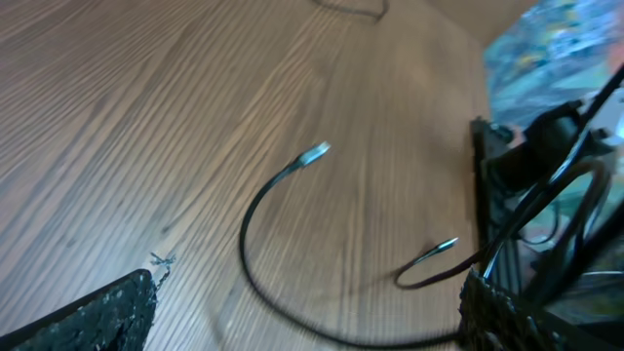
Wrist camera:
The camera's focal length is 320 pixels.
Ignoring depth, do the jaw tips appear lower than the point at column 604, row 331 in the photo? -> No.
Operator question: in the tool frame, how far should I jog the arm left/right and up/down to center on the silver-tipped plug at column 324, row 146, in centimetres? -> 1.4 centimetres right; 7.3 centimetres down.
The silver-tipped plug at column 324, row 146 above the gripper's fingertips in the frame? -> Yes.
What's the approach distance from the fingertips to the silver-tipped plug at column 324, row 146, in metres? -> 0.310 metres.
